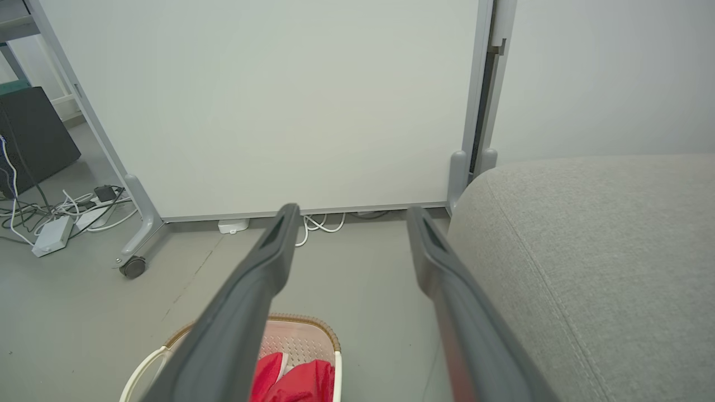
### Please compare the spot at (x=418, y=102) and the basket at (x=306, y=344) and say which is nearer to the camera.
basket at (x=306, y=344)

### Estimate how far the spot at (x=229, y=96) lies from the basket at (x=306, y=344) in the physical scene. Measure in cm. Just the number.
58.9

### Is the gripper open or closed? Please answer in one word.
Open

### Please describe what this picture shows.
The picture shows a gripper's two grey fingers above a grey floor, with a basket holding red fabric, a grey upholstered piece of furniture, a white panel on a wheeled frame, and some cables.

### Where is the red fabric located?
The red fabric is in the basket.

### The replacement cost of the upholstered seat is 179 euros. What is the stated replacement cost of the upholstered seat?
The stated replacement cost is 179 euros.

